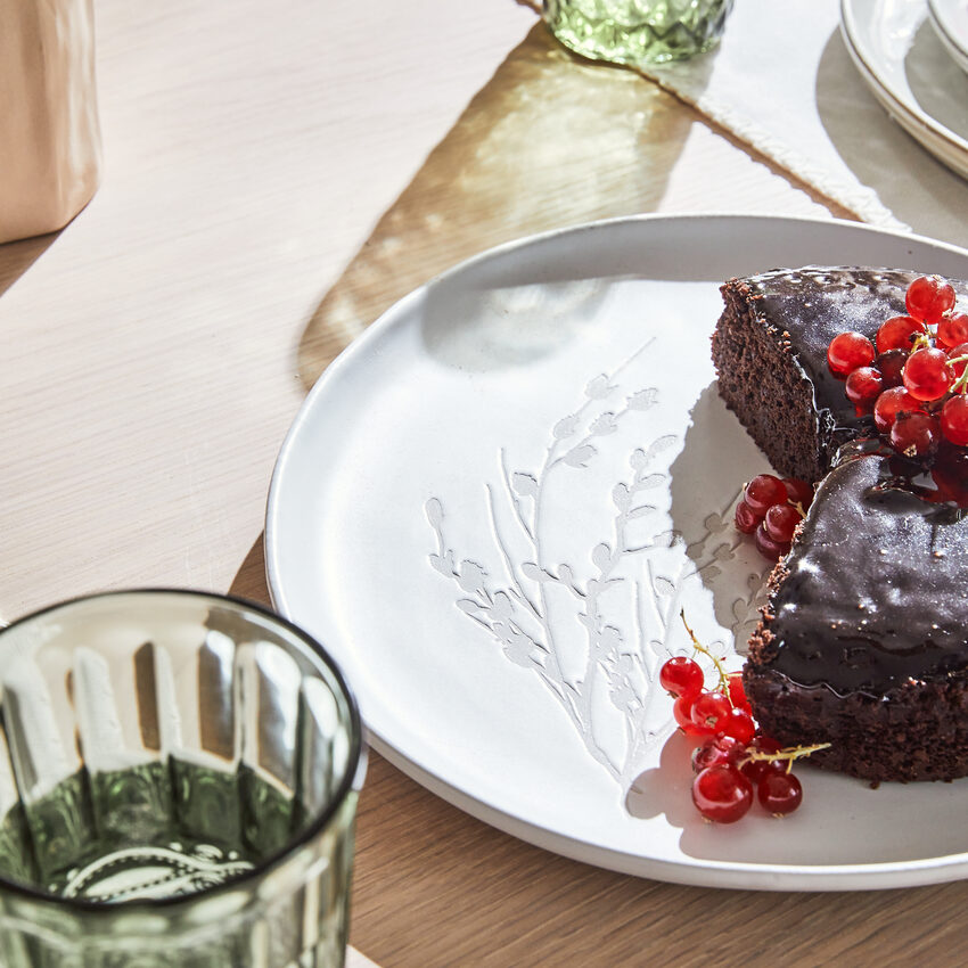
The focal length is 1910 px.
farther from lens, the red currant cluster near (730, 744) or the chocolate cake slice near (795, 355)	chocolate cake slice
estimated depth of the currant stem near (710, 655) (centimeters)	35.7
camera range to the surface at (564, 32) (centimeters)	55.2
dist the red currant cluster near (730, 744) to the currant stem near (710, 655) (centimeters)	1.9
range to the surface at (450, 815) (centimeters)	35.9
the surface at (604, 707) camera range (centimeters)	37.6
